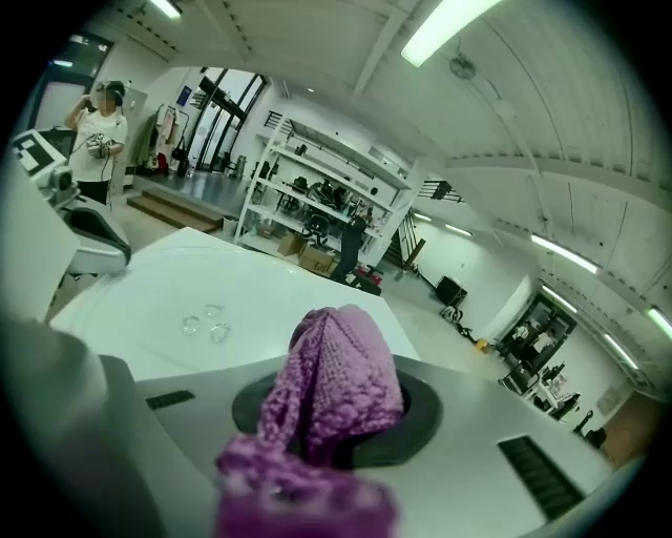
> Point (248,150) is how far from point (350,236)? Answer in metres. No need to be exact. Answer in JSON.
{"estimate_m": 7.91}
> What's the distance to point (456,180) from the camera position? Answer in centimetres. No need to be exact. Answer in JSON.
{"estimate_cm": 240}
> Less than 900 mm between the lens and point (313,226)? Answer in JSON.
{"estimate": false}
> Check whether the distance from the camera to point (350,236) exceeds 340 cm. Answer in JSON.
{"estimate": false}
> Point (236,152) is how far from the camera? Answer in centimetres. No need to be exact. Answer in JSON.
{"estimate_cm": 527}
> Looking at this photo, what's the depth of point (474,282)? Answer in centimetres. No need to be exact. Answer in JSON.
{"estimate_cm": 387}
